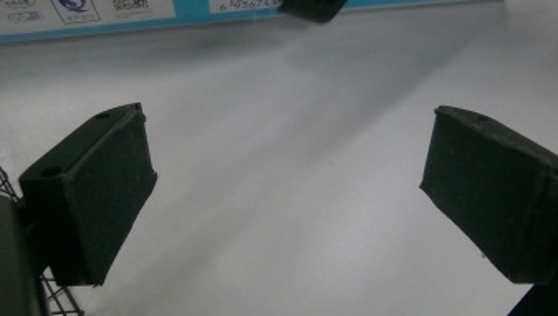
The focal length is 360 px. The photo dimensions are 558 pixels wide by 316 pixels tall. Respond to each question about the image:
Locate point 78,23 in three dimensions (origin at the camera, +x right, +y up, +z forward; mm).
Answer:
(-90, 60, 158)

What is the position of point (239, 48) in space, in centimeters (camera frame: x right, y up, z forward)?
(-2.1, 5.7, 18.8)

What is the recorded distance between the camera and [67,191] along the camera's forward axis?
0.066m

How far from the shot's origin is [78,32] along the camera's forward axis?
164 mm

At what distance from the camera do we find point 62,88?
0.166 meters

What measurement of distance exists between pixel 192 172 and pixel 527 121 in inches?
6.98

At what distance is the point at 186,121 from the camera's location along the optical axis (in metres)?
0.169

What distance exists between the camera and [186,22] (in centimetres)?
17.0

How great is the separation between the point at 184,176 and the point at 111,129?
0.258ft

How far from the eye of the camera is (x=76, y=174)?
0.224ft

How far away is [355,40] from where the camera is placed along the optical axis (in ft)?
0.655

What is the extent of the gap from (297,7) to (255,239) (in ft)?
0.340

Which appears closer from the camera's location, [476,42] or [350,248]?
[350,248]

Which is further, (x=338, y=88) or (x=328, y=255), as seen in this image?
(x=338, y=88)

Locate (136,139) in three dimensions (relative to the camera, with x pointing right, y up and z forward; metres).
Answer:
(-0.037, 0.005, 0.093)

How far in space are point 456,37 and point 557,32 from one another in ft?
0.221

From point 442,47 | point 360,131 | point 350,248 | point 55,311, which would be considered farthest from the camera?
point 442,47

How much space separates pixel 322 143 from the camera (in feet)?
0.572

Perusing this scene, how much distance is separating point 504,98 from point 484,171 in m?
0.142

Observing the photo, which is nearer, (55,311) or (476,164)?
(476,164)

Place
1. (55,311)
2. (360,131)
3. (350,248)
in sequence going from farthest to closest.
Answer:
(360,131)
(350,248)
(55,311)

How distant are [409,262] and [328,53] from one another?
11.2 centimetres

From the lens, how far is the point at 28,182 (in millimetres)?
65
